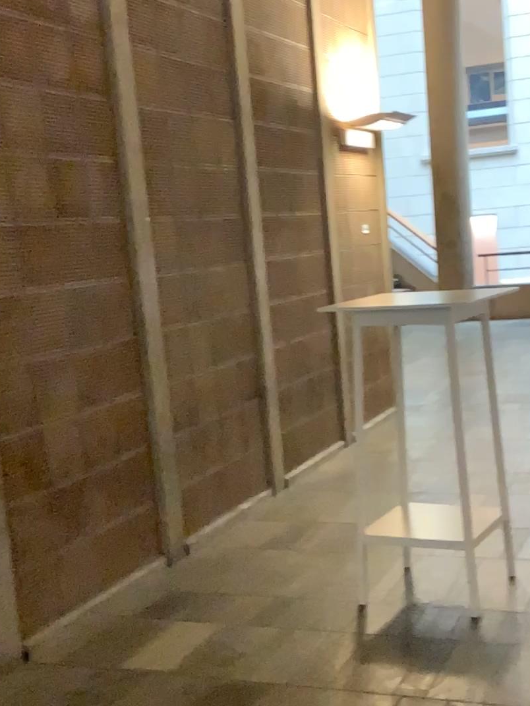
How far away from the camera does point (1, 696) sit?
350cm

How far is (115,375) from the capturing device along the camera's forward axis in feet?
15.0

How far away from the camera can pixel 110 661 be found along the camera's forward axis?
12.3ft

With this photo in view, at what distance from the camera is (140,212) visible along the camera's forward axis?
15.6 ft

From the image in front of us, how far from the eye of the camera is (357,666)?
3.49 meters

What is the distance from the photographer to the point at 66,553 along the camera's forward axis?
4.16m

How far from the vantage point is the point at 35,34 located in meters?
4.13

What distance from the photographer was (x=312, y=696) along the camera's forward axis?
330 centimetres
